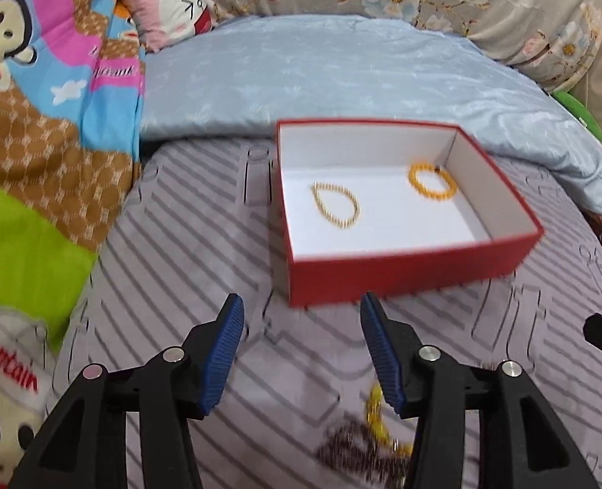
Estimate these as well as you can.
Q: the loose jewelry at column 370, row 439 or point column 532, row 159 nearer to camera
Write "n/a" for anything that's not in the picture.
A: the loose jewelry at column 370, row 439
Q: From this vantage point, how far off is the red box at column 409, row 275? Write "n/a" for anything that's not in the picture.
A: 20.1 cm
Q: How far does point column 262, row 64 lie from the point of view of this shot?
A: 48.4 cm
